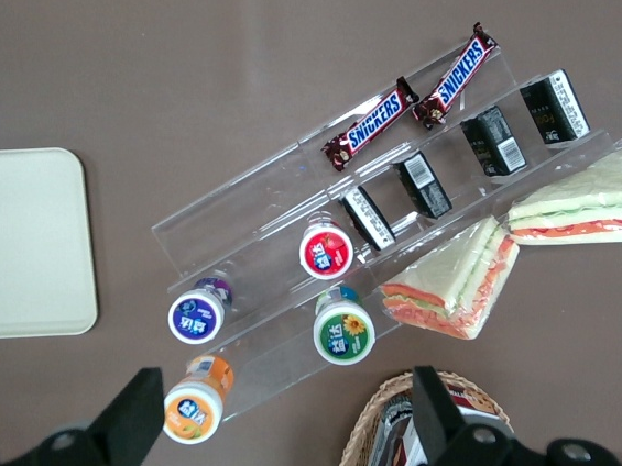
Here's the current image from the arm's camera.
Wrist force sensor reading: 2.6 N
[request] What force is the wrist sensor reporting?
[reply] 2.6 N
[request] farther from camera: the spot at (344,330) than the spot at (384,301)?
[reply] nope
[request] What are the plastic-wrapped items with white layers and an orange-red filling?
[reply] Wrapped sandwiches
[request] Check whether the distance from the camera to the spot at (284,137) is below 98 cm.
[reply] yep
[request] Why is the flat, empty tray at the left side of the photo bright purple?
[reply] It isn't; it's off-white
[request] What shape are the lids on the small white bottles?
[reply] Round
